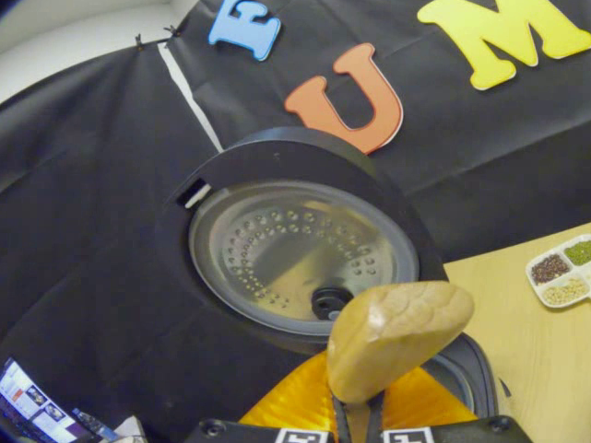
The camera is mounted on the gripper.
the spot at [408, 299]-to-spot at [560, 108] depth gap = 0.341 meters
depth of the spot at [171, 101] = 0.957 meters
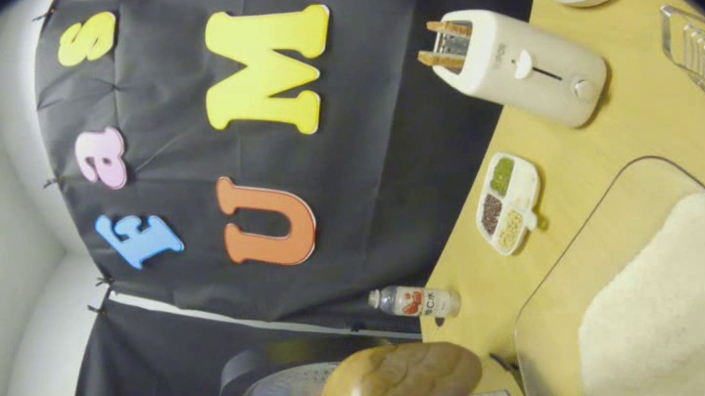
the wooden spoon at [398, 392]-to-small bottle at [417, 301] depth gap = 0.501 meters
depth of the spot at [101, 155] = 0.769 meters
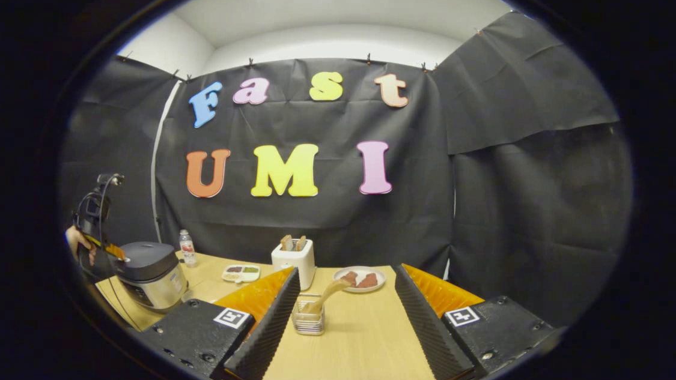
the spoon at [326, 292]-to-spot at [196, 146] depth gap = 0.520 meters
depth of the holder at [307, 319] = 0.334 meters
